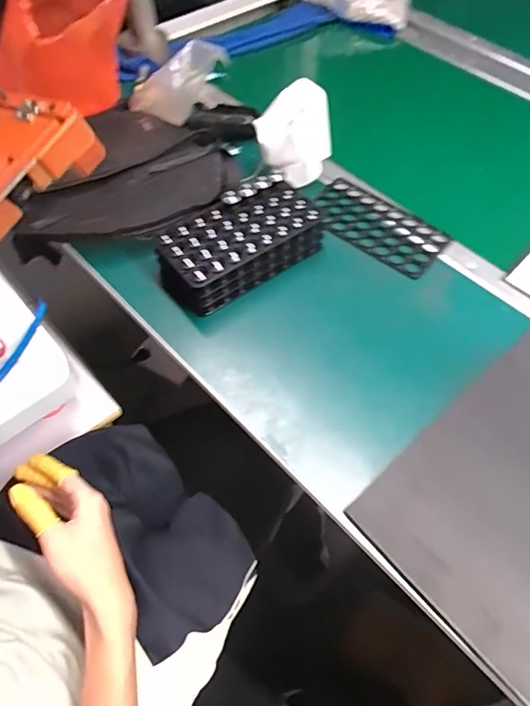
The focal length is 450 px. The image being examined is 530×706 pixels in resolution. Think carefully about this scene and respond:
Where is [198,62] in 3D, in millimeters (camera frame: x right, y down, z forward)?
(-91, -404, 651)

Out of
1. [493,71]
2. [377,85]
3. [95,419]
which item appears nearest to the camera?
[95,419]

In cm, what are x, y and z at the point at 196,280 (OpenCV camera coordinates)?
(-7.5, -7.9, 50.1)

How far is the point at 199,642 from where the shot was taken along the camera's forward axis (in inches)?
20.19

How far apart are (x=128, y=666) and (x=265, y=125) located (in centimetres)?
62.5

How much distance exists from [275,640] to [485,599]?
0.714 meters

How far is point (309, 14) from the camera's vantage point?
953mm

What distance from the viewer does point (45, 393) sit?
2.070ft

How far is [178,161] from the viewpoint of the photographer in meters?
0.641

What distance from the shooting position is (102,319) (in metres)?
1.197

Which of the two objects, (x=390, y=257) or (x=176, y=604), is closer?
(x=176, y=604)

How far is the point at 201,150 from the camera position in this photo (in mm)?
646

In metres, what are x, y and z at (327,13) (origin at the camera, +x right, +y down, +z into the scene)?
(0.134, -0.707, 0.962)

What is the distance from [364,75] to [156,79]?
1.757ft

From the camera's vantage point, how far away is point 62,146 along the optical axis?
344mm

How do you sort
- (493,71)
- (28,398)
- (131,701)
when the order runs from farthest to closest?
1. (493,71)
2. (28,398)
3. (131,701)

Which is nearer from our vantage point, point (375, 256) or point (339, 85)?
point (375, 256)

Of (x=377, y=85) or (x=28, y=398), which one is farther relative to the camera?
(x=377, y=85)

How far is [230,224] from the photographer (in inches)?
21.43

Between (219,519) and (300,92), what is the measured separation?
555mm

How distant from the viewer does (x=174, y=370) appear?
4.522 feet

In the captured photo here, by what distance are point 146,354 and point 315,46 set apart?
879 millimetres

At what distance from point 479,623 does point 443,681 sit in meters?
0.549
